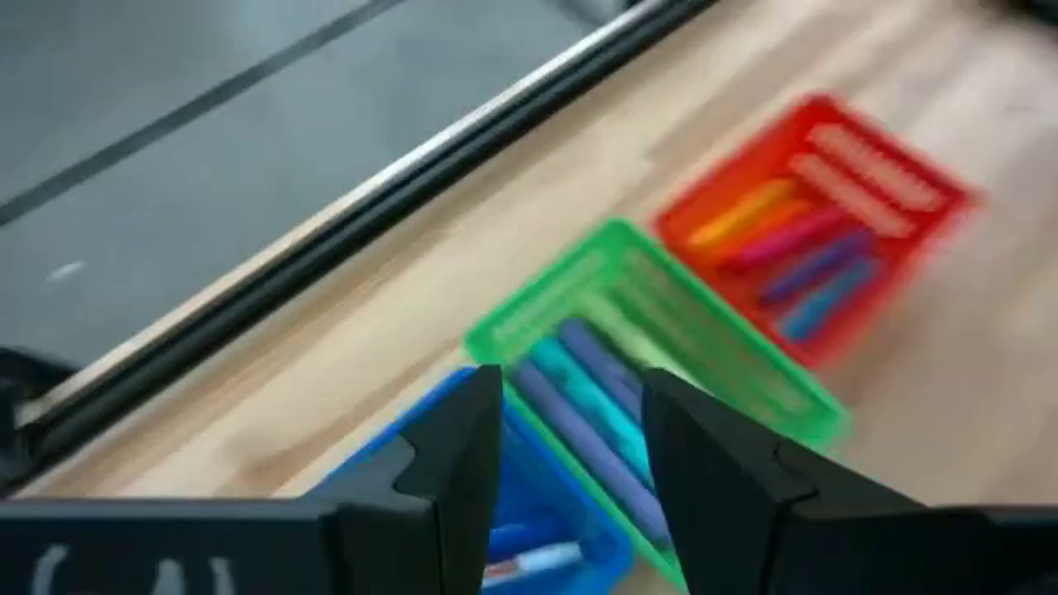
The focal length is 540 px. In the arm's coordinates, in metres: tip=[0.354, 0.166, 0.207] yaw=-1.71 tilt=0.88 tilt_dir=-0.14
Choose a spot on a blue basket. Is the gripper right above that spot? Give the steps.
Blue basket: pixel (526, 493)
Where the gripper would land: (552, 528)
Gap right in the image ≈ -0.014 m
Gap up in the image ≈ 0.017 m
Image right, in the arm's axes = (cos(yaw), sin(yaw)) = (cos(-1.71), sin(-1.71)) = (-0.139, -0.990)
Image up, in the arm's axes = (-sin(yaw), cos(yaw)) = (0.990, -0.139)
Move = gap right × image right + gap up × image up = -0.014 × (-0.139, -0.990) + 0.017 × (0.990, -0.139) = (0.019, 0.011) m
Goal = tip + move = (0.354, 0.166) + (0.019, 0.011) = (0.373, 0.177) m
Distance to move = √(0.019² + 0.011²) = 0.022 m
Lined up (within 0.02 m)? 0.022 ≥ 0.02, so no
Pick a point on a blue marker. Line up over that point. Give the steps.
Blue marker: pixel (805, 316)
Where the gripper would land: (552, 528)
Gap right in the image ≈ 0.153 m
Gap up in the image ≈ 0.115 m
Image right, in the arm's axes = (cos(yaw), sin(yaw)) = (cos(-1.71), sin(-1.71)) = (-0.139, -0.990)
Image up, in the arm's axes = (-sin(yaw), cos(yaw)) = (0.990, -0.139)
Move = gap right × image right + gap up × image up = 0.153 × (-0.139, -0.990) + 0.115 × (0.990, -0.139) = (0.093, -0.167) m
Goal = tip + move = (0.354, 0.166) + (0.093, -0.167) = (0.447, -0.001) m
Distance to move = √(0.093² + (-0.167)²) = 0.191 m
Lined up to begin with (within 0.02 m)? 0.191 ≥ 0.02, so no
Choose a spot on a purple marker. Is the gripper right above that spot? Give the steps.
Purple marker: pixel (574, 430)
Where the gripper would land: (552, 528)
Gap right in the image ≈ 0.012 m
Gap up in the image ≈ 0.046 m
Image right, in the arm's axes = (cos(yaw), sin(yaw)) = (cos(-1.71), sin(-1.71)) = (-0.139, -0.990)
Image up, in the arm's axes = (-sin(yaw), cos(yaw)) = (0.990, -0.139)
Move = gap right × image right + gap up × image up = 0.012 × (-0.139, -0.990) + 0.046 × (0.990, -0.139) = (0.044, -0.018) m
Goal = tip + move = (0.354, 0.166) + (0.044, -0.018) = (0.398, 0.148) m
Distance to move = √(0.044² + (-0.018)²) = 0.048 m
Lined up (within 0.02 m)? 0.048 ≥ 0.02, so no
